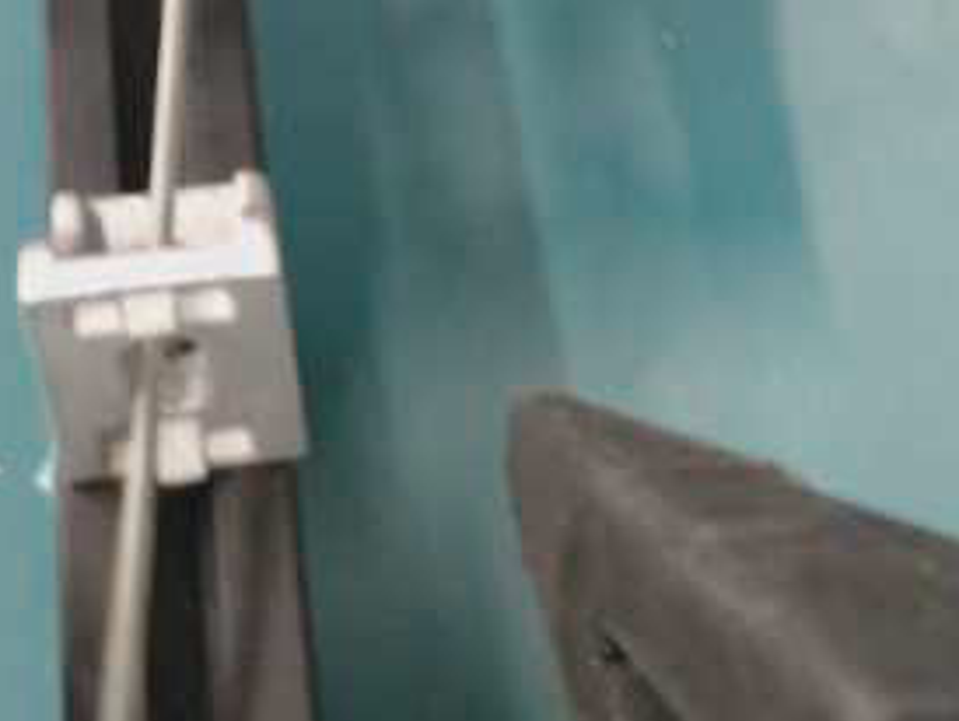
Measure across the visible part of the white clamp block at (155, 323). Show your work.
Real span ~ 2.5 cm
Opposite edges: (138, 197), (179, 485)
Span in pixels = sqrt((179 - 138)**2 + (485 - 197)**2) = 291 px
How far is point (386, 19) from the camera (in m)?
0.259
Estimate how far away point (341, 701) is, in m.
0.213
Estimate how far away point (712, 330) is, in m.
0.231
